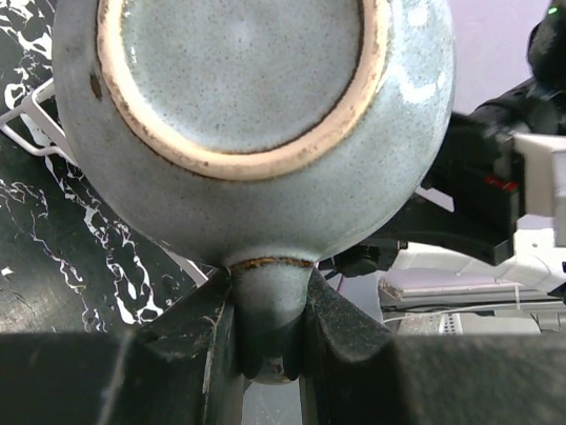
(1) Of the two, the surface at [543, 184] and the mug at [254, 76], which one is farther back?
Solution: The surface at [543, 184].
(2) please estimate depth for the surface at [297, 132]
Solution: 8.0 cm.
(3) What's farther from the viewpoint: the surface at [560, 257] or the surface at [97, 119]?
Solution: The surface at [560, 257].
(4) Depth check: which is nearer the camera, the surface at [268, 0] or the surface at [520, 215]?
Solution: The surface at [268, 0].
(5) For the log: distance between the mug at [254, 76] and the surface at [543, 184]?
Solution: 22.3 cm.
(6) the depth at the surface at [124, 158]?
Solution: 8.3 cm.
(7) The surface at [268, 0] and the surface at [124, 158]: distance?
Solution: 4.2 cm.
